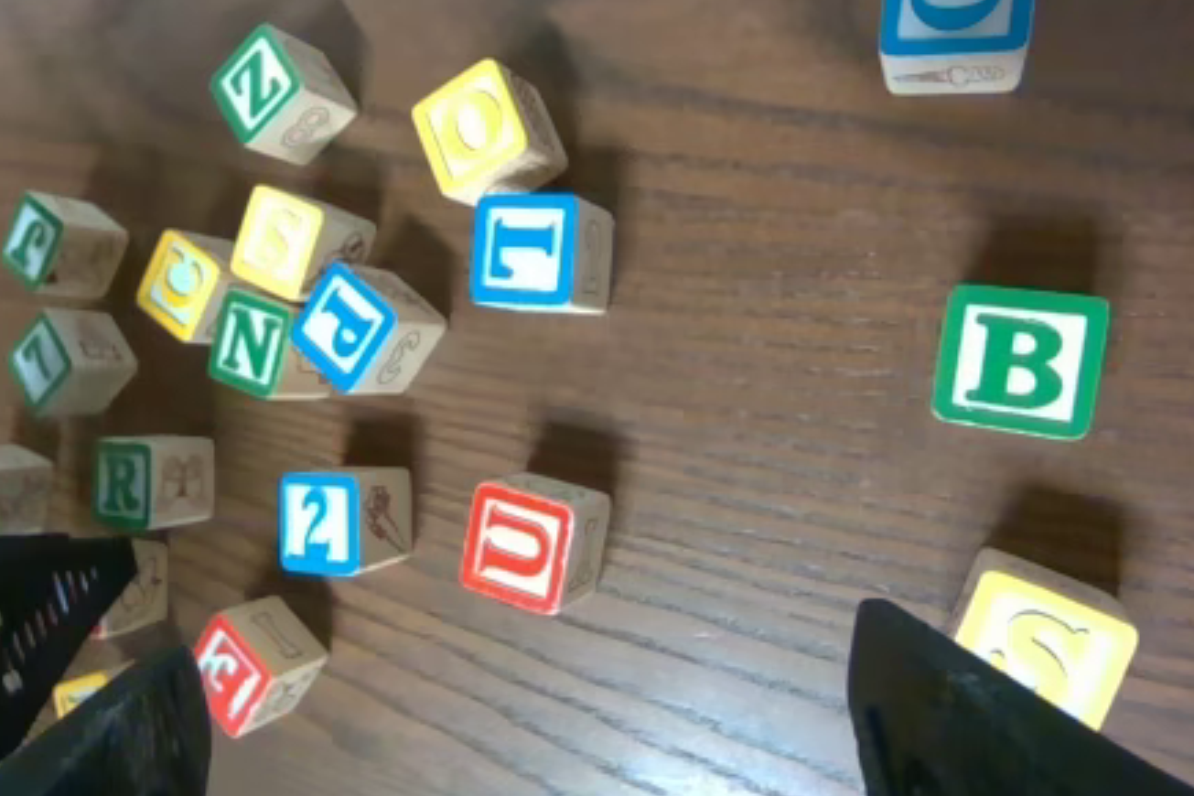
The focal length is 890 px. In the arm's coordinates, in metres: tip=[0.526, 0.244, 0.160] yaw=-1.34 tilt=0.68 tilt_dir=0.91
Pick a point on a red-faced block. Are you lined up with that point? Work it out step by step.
Red-faced block: at (262, 651)
Where the gripper would land if lowered straight down: (774, 544)
Offset right in the picture: about -0.155 m
Offset up in the picture: about -0.041 m
Picture right, in the arm's axes = (cos(yaw), sin(yaw)) = (cos(-1.34), sin(-1.34)) = (0.229, -0.973)
Picture up, in the arm's axes = (-sin(yaw), cos(yaw)) = (0.973, 0.229)
Move = offset right * picture right + offset up * picture up = -0.155 * (0.229, -0.973) + (-0.041) * (0.973, 0.229) = (-0.075, 0.141) m
New position = tip + move = (0.526, 0.244) + (-0.075, 0.141) = (0.451, 0.385) m
Length of the move = sqrt((-0.075)^2 + 0.141^2) = 0.160 m
Lined up (within 0.02 m)? 0.160 >= 0.02, so no
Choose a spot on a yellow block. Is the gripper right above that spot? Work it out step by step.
Yellow block: at (1036, 632)
Where the gripper would land if lowered straight down: (774, 544)
Offset right in the picture: about 0.059 m
Offset up in the picture: about -0.012 m
Picture right, in the arm's axes = (cos(yaw), sin(yaw)) = (cos(-1.34), sin(-1.34)) = (0.229, -0.973)
Picture up, in the arm's axes = (-sin(yaw), cos(yaw)) = (0.973, 0.229)
Move = offset right * picture right + offset up * picture up = 0.059 * (0.229, -0.973) + (-0.012) * (0.973, 0.229) = (0.002, -0.060) m
New position = tip + move = (0.526, 0.244) + (0.002, -0.060) = (0.528, 0.184) m
Length of the move = sqrt(0.002^2 + (-0.060)^2) = 0.060 m
Lined up (within 0.02 m)? 0.060 >= 0.02, so no
